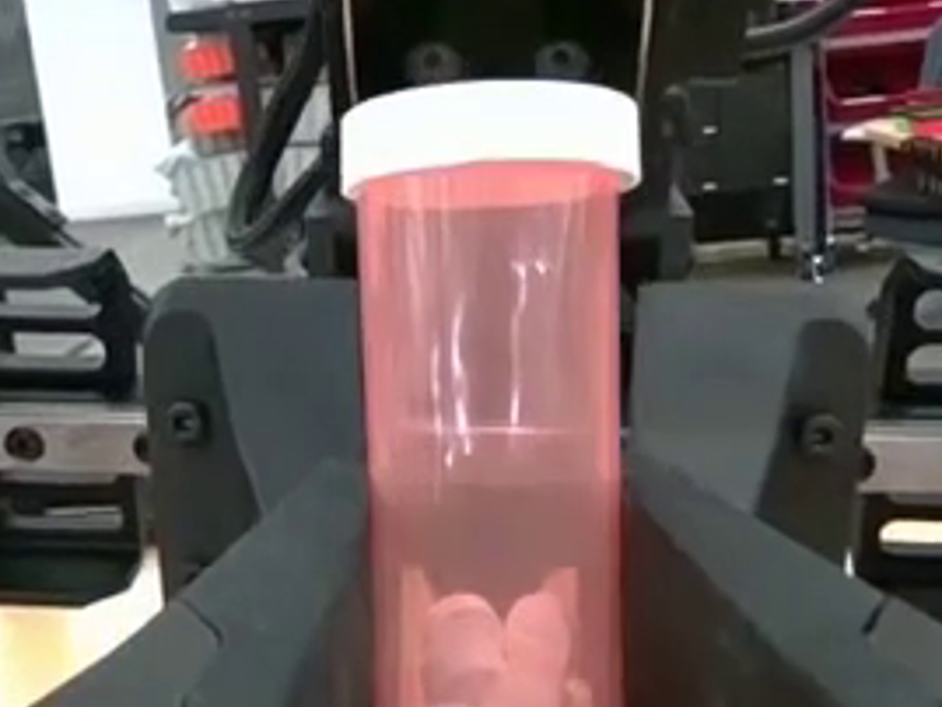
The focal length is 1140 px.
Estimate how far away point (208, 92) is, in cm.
271.6
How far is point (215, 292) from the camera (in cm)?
14.9
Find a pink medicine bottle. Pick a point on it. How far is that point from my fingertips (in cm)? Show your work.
Where the fingertips would meet: at (483, 497), depth ≈ 10.9 cm
Pink medicine bottle: at (488, 162), depth ≈ 9.4 cm
Ahead = object depth - fingertip depth = 9.4 - 10.9 = -1.5 cm
Right of the fingertips ≈ -0.1 cm
Down from the fingertips ≈ -3.0 cm
Distance = √(ahead² + right² + down²) = √((-1.5)² + (-0.1)² + (-3.0)²) = 3.4 cm
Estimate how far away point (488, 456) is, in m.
0.093
